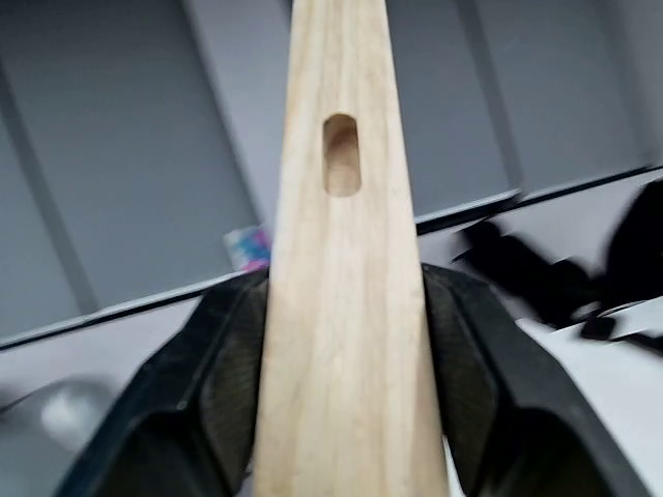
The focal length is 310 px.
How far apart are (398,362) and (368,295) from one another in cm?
1.7

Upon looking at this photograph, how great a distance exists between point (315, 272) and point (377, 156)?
0.038 m

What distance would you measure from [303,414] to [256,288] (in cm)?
3.1

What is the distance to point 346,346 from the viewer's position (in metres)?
0.074

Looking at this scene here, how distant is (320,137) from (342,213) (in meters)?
0.025

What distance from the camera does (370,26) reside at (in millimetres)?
108

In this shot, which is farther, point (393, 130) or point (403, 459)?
point (393, 130)

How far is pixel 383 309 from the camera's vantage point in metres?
0.077

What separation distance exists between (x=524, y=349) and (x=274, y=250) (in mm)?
62

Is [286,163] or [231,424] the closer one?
[231,424]

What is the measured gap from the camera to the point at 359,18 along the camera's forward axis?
4.30 inches

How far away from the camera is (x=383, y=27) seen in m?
0.108

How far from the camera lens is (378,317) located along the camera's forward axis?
0.251ft

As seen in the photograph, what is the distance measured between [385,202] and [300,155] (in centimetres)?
2.9

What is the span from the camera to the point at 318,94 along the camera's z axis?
9.8 centimetres

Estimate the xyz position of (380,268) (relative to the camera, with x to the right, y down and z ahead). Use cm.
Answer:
(1.2, 0.1, 8.1)

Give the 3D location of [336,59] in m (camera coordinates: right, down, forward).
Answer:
(0.000, -0.066, 0.103)

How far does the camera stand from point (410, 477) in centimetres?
6.3

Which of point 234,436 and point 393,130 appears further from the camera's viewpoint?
point 393,130

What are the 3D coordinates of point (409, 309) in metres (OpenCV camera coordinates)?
(0.018, 0.011, 0.076)

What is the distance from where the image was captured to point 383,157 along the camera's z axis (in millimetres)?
90
